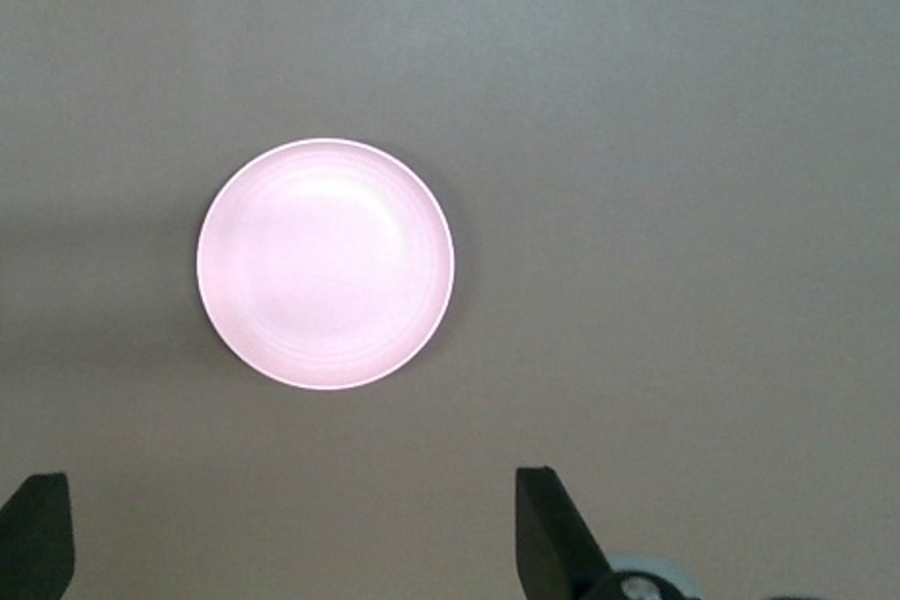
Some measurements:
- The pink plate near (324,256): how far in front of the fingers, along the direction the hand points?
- Roughly 42.6 centimetres ahead of the tips.
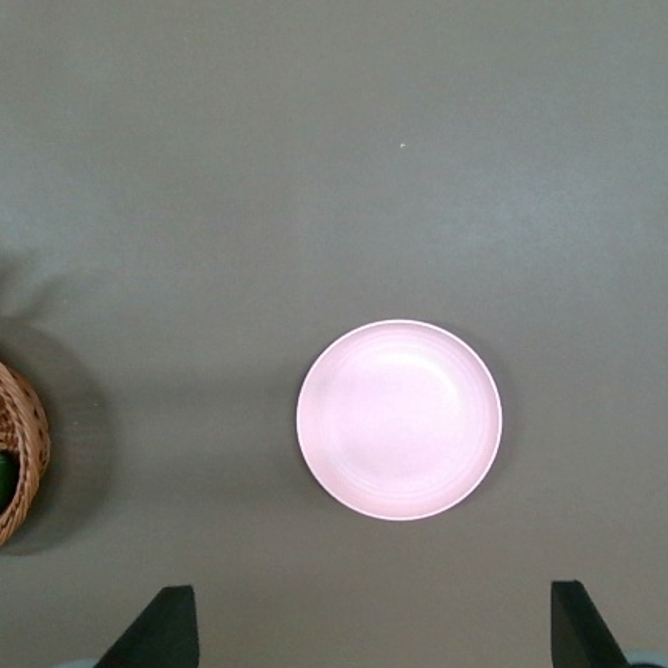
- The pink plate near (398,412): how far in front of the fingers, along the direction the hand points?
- Roughly 42.5 centimetres ahead of the tips.
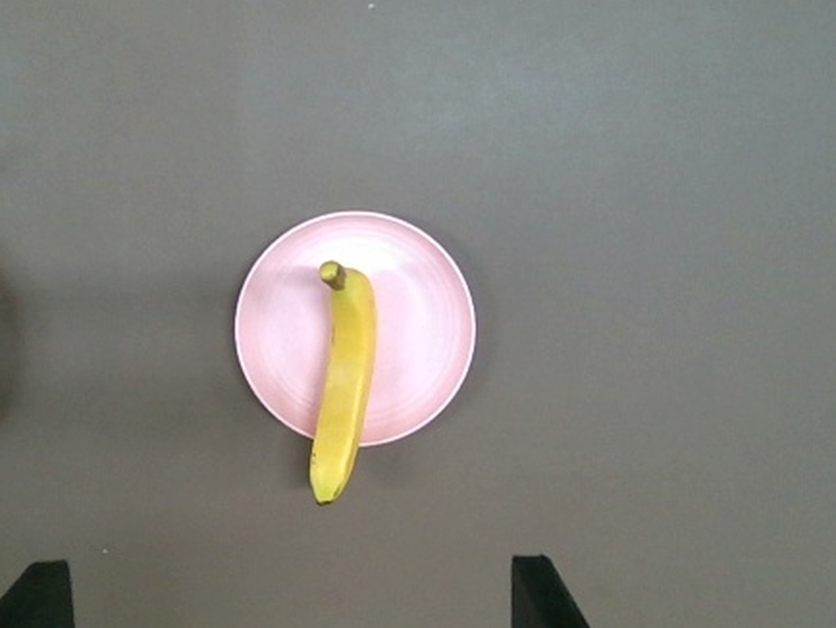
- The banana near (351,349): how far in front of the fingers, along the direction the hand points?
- Roughly 41.5 centimetres ahead of the tips.
